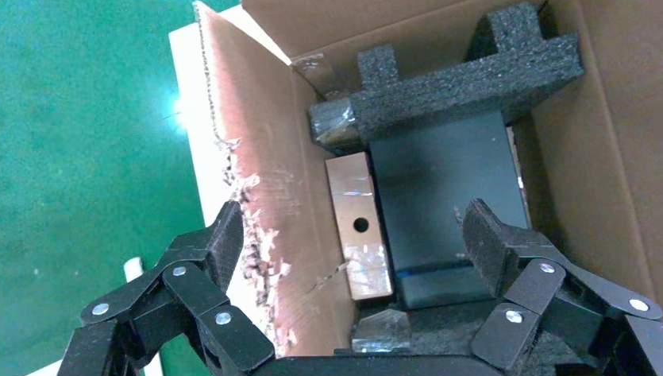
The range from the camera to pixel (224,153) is 23 centimetres.
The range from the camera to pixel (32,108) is 129 centimetres.
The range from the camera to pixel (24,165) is 132 centimetres.
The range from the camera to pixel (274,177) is 29 centimetres.
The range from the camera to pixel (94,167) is 125 centimetres.
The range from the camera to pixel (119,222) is 124 centimetres.
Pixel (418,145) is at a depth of 42 centimetres.
